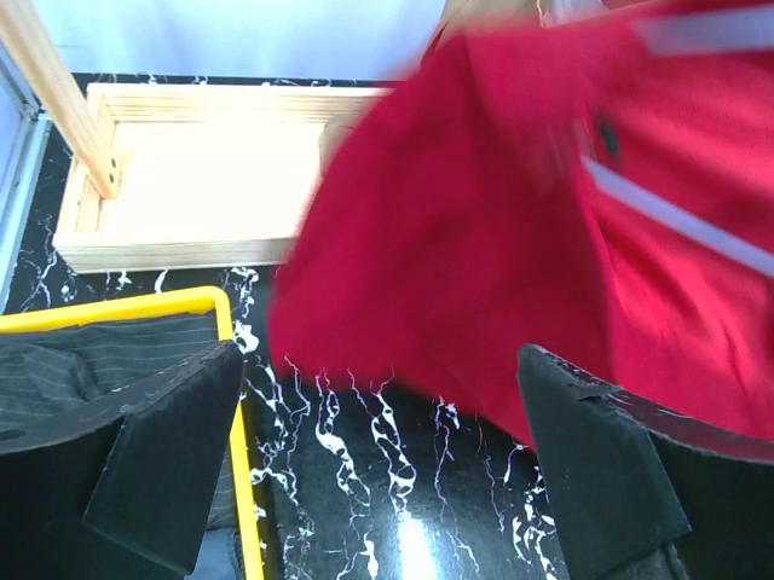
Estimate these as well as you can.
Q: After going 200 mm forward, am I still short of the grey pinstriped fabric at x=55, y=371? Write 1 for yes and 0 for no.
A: 0
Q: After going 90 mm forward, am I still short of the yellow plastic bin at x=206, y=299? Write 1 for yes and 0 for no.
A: 1
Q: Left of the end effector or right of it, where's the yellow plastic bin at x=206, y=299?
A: Easy: left.
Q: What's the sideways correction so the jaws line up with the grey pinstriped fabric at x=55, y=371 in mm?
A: For the grey pinstriped fabric at x=55, y=371: 288 mm left.
